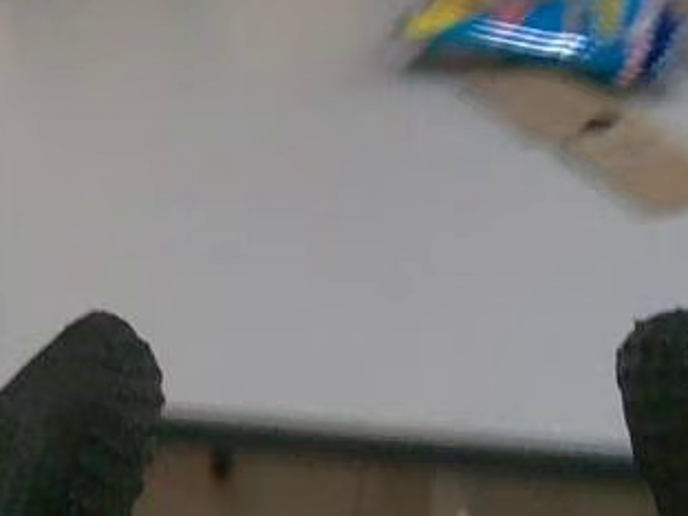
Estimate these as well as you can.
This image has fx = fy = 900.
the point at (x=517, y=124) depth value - 41.5 cm.
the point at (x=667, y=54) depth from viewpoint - 43.7 cm.
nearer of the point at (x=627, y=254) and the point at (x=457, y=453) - The point at (x=457, y=453).
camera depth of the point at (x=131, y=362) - 9.4 cm.
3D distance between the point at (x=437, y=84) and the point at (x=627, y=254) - 18.0 cm.
